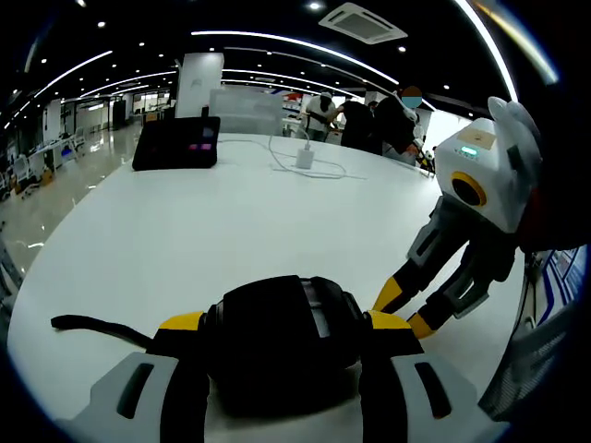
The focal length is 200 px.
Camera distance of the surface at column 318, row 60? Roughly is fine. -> 364 cm
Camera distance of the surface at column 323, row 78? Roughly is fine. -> 492 cm
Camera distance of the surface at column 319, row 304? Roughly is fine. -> 8 cm
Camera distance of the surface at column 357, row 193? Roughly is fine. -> 46 cm
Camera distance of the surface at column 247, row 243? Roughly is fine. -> 24 cm
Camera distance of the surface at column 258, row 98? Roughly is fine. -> 100 cm
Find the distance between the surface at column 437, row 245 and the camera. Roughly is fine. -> 13 cm
